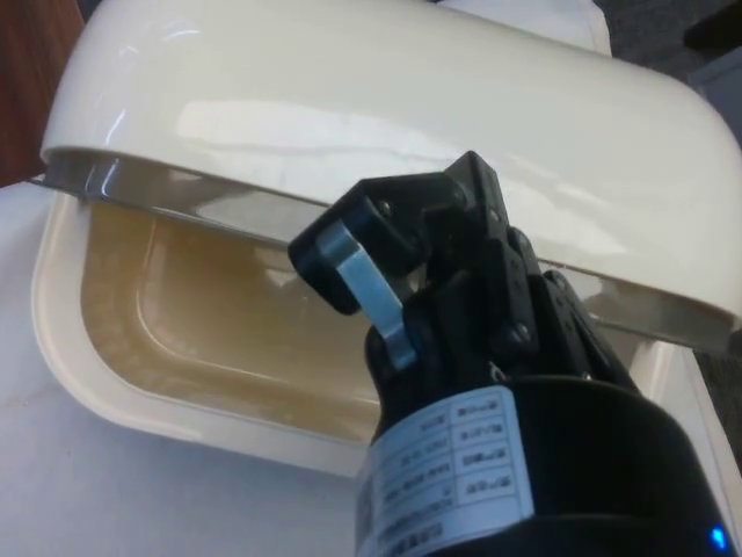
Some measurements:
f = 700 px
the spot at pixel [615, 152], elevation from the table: 217 mm
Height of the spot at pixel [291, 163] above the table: 224 mm
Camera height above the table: 504 mm
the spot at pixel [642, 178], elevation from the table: 217 mm
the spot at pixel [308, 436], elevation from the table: 128 mm
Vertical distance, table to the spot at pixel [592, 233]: 222 mm
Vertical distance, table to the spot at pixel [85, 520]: 0 mm
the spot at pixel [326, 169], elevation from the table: 224 mm
